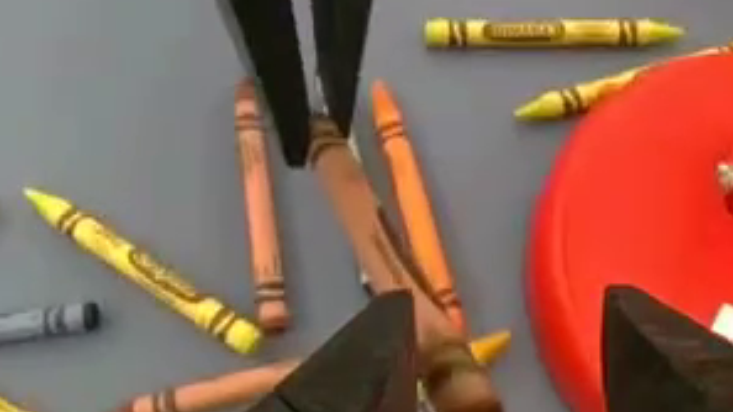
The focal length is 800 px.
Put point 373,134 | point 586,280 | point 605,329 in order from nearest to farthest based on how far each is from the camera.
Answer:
point 605,329
point 586,280
point 373,134

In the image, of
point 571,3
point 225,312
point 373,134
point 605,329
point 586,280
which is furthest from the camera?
point 571,3

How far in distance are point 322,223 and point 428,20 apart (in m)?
0.085

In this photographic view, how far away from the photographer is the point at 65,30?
0.975 ft

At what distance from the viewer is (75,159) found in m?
0.273

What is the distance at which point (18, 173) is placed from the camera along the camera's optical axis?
271 mm

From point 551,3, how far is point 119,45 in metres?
0.156

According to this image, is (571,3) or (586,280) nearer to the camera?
(586,280)

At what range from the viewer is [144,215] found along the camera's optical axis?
0.262 m

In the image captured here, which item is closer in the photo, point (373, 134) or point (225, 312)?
point (225, 312)

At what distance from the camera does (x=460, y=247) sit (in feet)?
0.823

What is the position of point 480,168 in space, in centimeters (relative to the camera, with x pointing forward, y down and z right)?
(26.3, -1.2, 3.8)

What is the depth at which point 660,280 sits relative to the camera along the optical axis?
21.5cm

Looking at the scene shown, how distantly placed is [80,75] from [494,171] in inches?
5.81

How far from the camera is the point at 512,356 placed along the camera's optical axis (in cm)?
23.5

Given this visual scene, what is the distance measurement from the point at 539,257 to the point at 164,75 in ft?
0.477

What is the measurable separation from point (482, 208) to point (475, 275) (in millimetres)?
23

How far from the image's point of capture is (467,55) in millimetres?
283

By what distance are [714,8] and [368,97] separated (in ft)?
0.435

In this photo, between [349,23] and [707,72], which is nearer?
[349,23]

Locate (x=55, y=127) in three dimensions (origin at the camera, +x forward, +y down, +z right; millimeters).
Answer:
(279, -27, -104)

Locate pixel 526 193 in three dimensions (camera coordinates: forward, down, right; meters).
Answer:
(0.258, -0.004, 0.052)

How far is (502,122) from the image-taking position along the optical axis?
0.270 m
